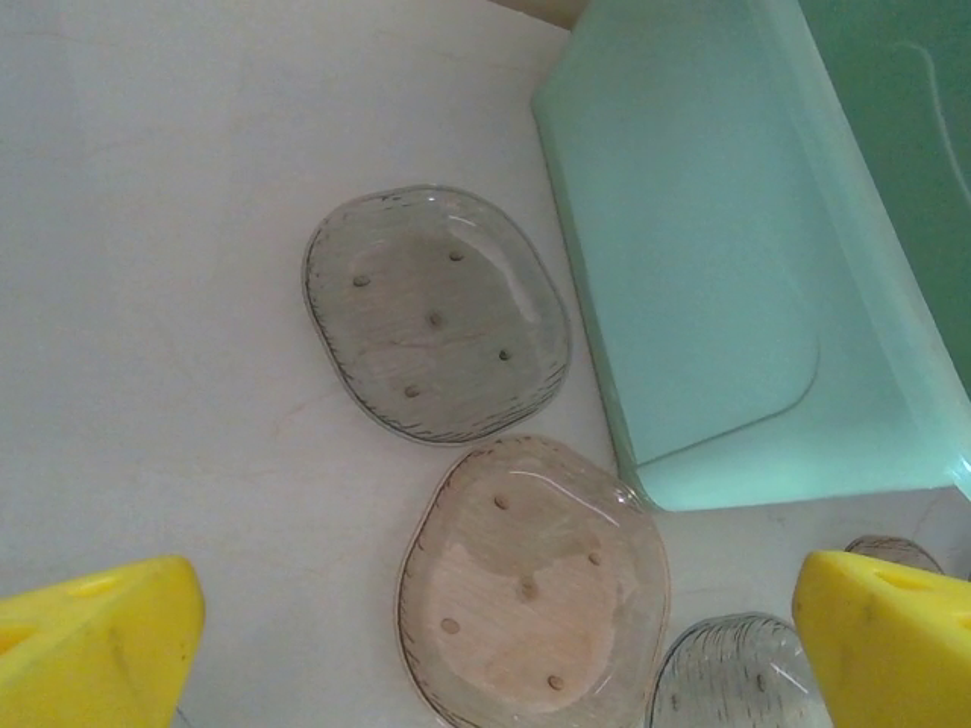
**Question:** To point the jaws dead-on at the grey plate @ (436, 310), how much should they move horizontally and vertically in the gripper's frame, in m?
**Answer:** The gripper should go 0.032 metres left and 0.047 metres down.

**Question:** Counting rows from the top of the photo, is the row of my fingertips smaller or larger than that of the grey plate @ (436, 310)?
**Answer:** The row number is larger for the fingertips.

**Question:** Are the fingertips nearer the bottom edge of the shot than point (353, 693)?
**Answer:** No.

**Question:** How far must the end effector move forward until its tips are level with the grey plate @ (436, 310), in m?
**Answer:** Still 0.246 metres.

